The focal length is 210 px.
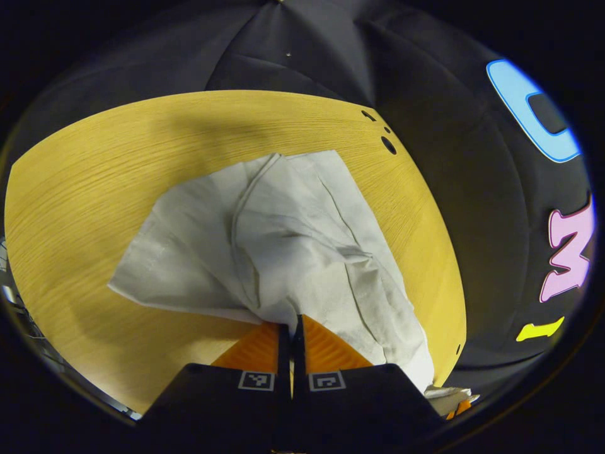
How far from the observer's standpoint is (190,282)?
0.343ft

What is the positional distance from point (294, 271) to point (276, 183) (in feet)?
0.263

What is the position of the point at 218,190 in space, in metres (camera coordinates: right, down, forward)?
(-0.059, -0.030, 0.132)

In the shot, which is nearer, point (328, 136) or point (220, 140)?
point (220, 140)

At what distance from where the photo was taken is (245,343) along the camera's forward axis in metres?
0.089

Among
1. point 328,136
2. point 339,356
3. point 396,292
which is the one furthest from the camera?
point 328,136

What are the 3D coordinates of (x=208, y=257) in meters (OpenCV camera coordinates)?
(-0.058, 0.021, 0.114)

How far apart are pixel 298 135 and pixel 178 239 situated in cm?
19.8

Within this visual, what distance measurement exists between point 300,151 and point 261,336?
0.209m

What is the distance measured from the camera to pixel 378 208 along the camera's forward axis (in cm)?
26.9

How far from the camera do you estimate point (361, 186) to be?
0.858ft

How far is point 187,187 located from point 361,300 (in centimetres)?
17.4

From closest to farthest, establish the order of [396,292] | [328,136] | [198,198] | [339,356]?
[339,356]
[198,198]
[396,292]
[328,136]

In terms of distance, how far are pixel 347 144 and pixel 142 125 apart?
0.918ft

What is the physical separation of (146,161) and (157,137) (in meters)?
0.034

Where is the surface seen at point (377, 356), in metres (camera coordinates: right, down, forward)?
(0.079, 0.148, 0.154)

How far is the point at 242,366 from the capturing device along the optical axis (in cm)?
6.8

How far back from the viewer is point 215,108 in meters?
0.173

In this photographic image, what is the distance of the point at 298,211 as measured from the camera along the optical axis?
160 millimetres

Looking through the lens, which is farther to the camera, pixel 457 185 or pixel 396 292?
pixel 457 185

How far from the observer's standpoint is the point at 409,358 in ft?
0.558

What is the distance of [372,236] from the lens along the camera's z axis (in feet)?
0.732

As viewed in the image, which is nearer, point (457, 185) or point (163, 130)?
point (163, 130)
